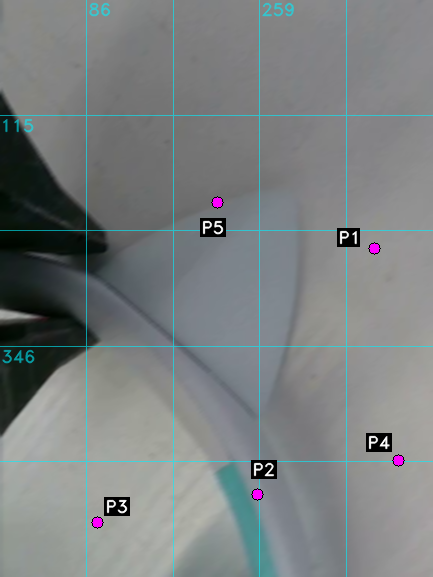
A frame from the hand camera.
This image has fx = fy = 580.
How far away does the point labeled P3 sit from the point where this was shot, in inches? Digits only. 5.9
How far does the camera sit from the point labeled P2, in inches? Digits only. 4.7
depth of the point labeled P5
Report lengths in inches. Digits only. 5.6
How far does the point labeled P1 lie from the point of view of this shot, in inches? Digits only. 5.3
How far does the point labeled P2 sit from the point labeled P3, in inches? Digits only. 2.1
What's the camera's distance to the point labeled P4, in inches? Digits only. 5.2
